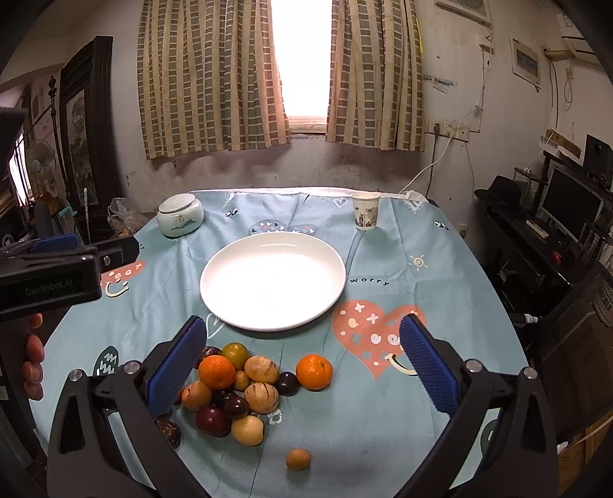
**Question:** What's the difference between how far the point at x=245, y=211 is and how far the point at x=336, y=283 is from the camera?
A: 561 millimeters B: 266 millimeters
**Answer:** B: 266 millimeters

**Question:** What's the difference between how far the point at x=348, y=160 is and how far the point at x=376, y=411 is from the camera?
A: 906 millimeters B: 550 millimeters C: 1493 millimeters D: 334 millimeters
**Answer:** A: 906 millimeters

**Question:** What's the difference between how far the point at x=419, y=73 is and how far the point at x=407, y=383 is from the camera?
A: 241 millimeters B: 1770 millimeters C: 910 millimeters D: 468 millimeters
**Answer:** D: 468 millimeters

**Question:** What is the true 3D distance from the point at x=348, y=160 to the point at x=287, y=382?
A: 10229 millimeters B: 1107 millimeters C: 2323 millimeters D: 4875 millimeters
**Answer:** B: 1107 millimeters

